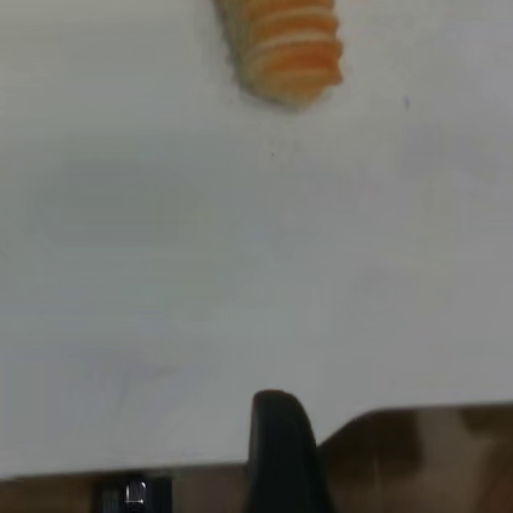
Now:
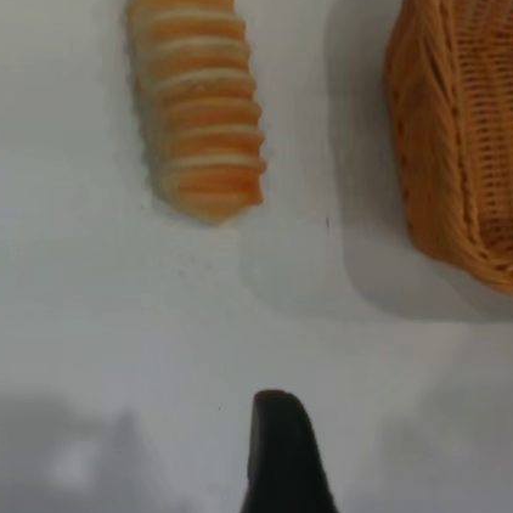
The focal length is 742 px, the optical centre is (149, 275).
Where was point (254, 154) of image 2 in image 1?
[331, 35]
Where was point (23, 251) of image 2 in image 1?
[127, 143]
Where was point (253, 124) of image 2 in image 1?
[327, 8]
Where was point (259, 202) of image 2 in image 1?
[339, 82]
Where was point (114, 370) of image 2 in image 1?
[216, 240]
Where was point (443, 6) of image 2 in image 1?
out of view
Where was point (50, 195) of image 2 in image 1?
[147, 94]
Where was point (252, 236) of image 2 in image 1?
[334, 118]
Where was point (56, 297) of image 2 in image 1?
[159, 181]
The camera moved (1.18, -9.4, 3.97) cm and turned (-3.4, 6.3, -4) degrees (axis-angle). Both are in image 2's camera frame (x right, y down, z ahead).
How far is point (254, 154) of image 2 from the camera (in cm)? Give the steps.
Same point in image 1: (331, 35)
Lens distortion: small
With the camera's turn undone = (331, 35) rotated by (3.4, -6.3, 4) degrees = (267, 2)
Parallax in y = 2 - 154 = -152 px
Pixels from centre = 2 - 275 = -273 px
Depth = (focal length * move down - pixels from centre * move ahead) / parallax = (742 * (-9.4) - (-273) * 3.97) / (-152) = (-6974.8 - (-1083.81)) / (-152) = -5890.99 / (-152) = 38.8 cm
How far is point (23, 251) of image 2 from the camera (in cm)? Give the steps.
Same point in image 1: (127, 143)
Lens distortion: small
With the camera's turn undone = (127, 143) rotated by (3.4, -6.3, 4) degrees = (55, 92)
Parallax in y = 92 - 251 = -159 px
Pixels from centre = 92 - 275 = -183 px
Depth = (focal length * move down - pixels from centre * move ahead) / parallax = (742 * (-9.4) - (-183) * 3.97) / (-159) = (-6974.8 - (-726.51)) / (-159) = -6248.29 / (-159) = 39.3 cm
